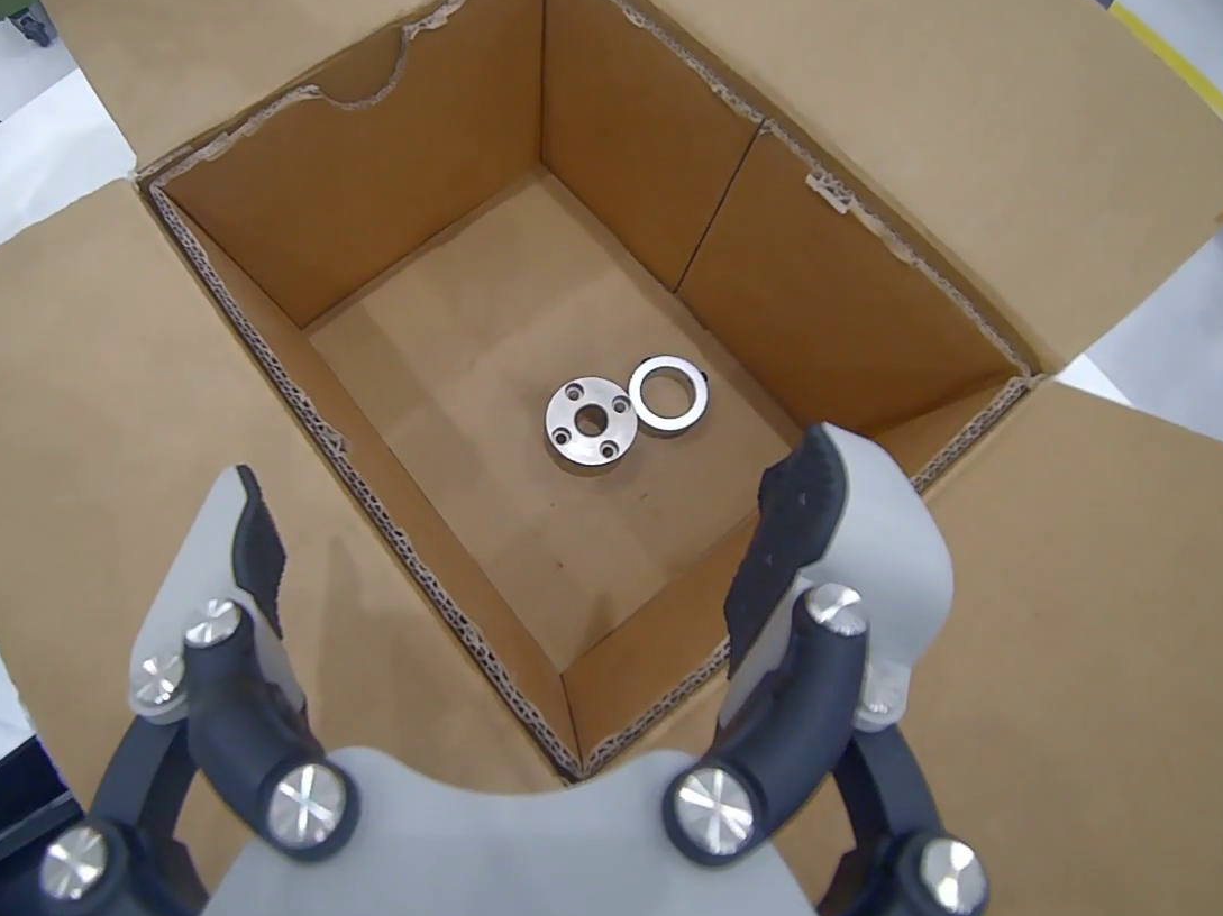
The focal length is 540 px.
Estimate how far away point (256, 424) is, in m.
0.194
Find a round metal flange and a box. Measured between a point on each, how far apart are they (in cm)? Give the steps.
Round metal flange: pixel (592, 424), depth ≈ 34.9 cm
Box: pixel (802, 133), depth ≈ 21.6 cm
Gap across the image ≈ 14.0 cm
Depth gap = 34.9 − 21.6 = 13.3 cm
Distance = √(gap across the image² + depth gap²) = √(14.0² + 13.3²) = 19.3 cm
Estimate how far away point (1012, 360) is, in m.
0.196
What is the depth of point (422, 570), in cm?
18.8
